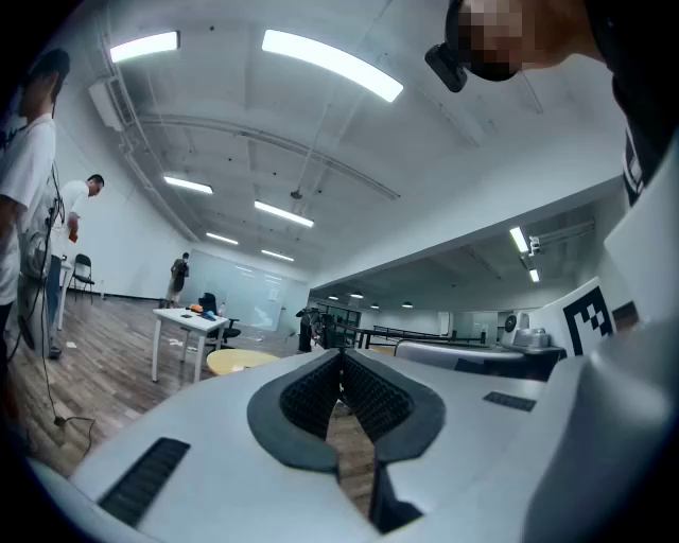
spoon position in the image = no spoon in this image
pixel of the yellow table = x=240, y=361
